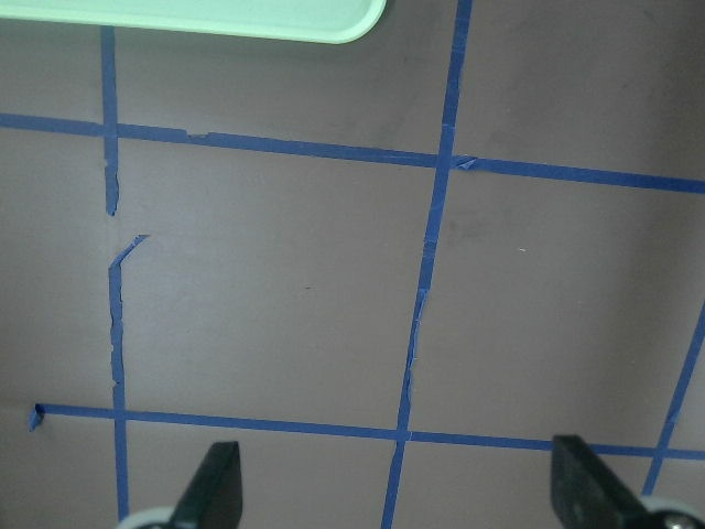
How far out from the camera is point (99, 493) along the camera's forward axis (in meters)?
0.460

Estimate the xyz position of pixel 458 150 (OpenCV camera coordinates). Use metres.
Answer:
(0.077, -0.085, 0.376)

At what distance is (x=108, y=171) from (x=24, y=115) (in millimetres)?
67

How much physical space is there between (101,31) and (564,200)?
0.352 metres

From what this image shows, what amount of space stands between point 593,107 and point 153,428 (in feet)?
1.428

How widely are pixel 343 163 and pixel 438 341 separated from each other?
0.539 feet

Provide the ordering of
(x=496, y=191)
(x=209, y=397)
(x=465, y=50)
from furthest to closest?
(x=209, y=397), (x=496, y=191), (x=465, y=50)

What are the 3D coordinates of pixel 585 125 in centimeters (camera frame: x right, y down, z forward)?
(16.9, -10.3, 37.3)

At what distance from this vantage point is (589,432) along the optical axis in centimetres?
45.2

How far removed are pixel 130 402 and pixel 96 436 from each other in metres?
0.048

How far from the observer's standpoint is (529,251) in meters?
0.401

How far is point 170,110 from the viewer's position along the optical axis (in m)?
0.364

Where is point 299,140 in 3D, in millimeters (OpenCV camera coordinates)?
(-40, -91, 372)

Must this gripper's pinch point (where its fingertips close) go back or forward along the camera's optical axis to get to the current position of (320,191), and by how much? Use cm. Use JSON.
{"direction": "forward", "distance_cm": 22.3}

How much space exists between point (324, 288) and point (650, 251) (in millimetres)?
259

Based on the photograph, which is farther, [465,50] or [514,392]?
[514,392]

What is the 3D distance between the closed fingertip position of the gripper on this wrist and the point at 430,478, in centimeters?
33.6

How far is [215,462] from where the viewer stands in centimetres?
13.2

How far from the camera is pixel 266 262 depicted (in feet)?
1.308

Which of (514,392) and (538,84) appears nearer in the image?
(538,84)

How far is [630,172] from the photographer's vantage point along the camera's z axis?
38.4 cm

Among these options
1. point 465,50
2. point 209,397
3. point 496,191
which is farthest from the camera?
point 209,397

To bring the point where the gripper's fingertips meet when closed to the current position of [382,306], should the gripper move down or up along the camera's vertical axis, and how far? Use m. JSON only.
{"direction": "up", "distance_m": 0.025}

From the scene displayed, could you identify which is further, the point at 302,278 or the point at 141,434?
the point at 141,434

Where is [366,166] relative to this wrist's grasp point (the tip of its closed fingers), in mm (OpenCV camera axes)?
(-3, -131, 218)

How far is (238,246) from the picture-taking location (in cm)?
39.4

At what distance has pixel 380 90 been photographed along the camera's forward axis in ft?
1.190
